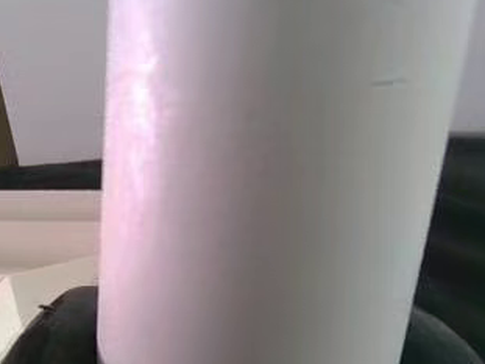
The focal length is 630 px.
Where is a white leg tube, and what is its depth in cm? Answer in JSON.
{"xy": [290, 22], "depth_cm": 5.3}
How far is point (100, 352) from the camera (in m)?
0.070
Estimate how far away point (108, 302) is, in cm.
6.7
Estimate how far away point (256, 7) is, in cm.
5.3
